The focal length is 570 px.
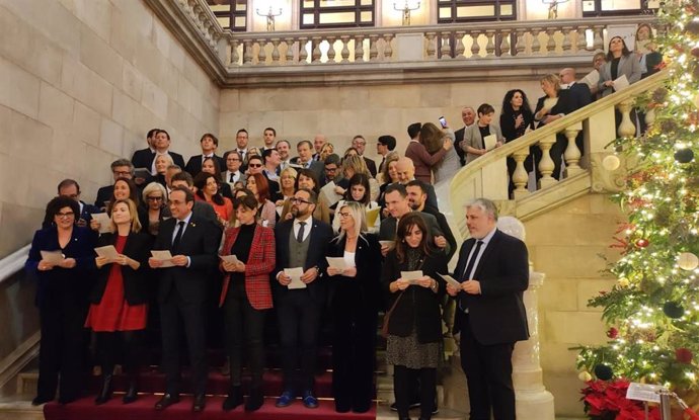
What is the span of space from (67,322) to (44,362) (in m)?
0.36

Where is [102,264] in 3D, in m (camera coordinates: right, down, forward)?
(-1.90, 0.42, 4.41)

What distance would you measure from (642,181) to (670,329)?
1206mm

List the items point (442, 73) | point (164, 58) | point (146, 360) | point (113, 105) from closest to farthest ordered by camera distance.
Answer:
1. point (146, 360)
2. point (113, 105)
3. point (164, 58)
4. point (442, 73)

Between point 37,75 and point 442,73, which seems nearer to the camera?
point 37,75

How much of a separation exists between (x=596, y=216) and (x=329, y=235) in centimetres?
311

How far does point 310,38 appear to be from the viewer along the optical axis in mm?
11266

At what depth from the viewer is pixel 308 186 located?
193 inches

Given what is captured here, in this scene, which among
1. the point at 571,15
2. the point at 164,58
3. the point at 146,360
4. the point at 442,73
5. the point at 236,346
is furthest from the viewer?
the point at 571,15

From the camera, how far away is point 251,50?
11.4 meters

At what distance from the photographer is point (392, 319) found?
156 inches

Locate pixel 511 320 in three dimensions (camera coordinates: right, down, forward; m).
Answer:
(1.03, 0.71, 3.67)

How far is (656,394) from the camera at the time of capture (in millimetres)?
2654

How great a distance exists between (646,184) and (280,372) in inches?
129

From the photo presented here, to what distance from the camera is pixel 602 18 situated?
1060 cm

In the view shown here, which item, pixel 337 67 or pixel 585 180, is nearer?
pixel 585 180

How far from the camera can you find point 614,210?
597 centimetres

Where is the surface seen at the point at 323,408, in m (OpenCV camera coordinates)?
(-0.19, 1.48, 4.27)

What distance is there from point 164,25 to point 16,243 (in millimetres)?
4773

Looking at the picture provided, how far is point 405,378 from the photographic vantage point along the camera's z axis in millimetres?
3957

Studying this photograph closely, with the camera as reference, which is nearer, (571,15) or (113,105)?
(113,105)

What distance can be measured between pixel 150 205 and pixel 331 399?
223cm

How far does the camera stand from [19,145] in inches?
220
